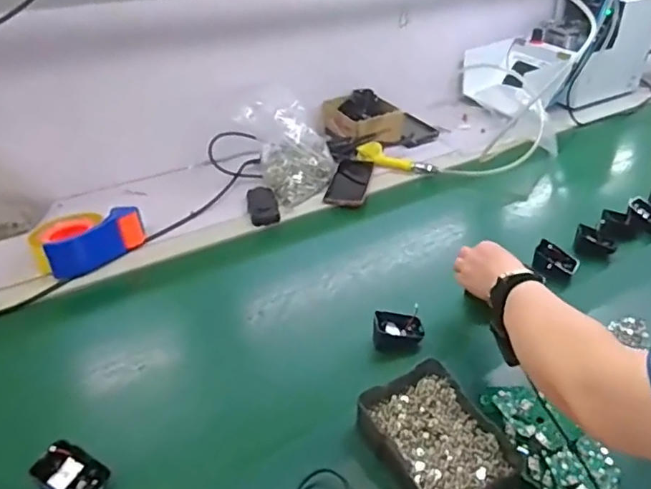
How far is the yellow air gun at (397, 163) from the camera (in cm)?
117.5
